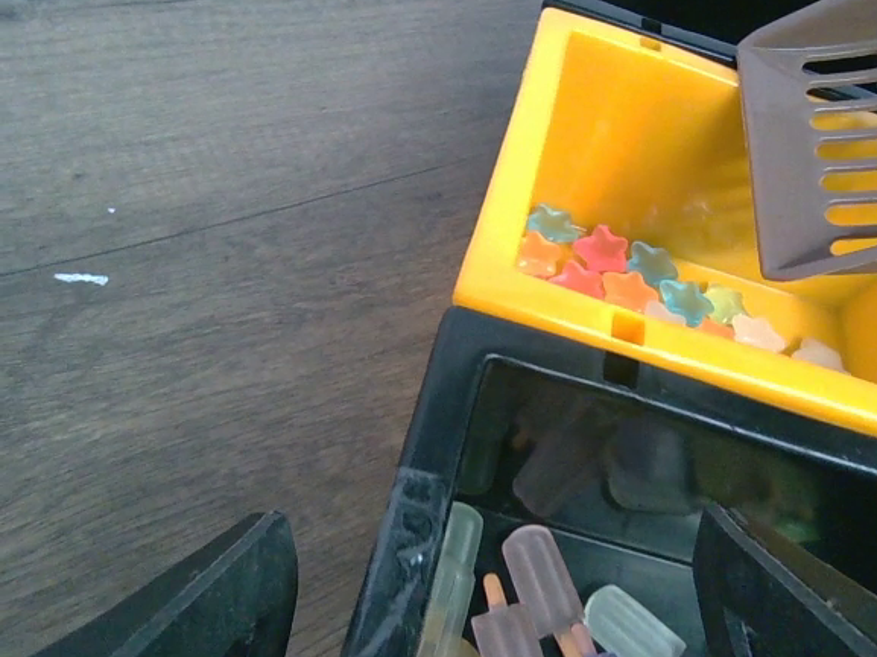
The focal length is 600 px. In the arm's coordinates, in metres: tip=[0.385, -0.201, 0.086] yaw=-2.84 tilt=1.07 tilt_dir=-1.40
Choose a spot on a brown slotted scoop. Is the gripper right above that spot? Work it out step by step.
Brown slotted scoop: at (856, 84)
Spot straight below the gripper: (437, 617)
Error right in the image ≈ 0.103 m
Error up in the image ≈ 0.130 m
Image right, in the arm's axes = (cos(yaw), sin(yaw)) = (cos(-2.84), sin(-2.84)) = (-0.955, -0.297)
Image up, in the arm's axes = (-sin(yaw), cos(yaw)) = (0.297, -0.955)
Move = error right × image right + error up × image up = 0.103 × (-0.955, -0.297) + 0.130 × (0.297, -0.955) = (-0.060, -0.155) m
New position = tip + move = (0.385, -0.201) + (-0.060, -0.155) = (0.325, -0.356) m
Length of the move = √((-0.060)² + (-0.155)²) = 0.166 m
Lined up (within 0.02 m)? 0.166 ≥ 0.02, so no
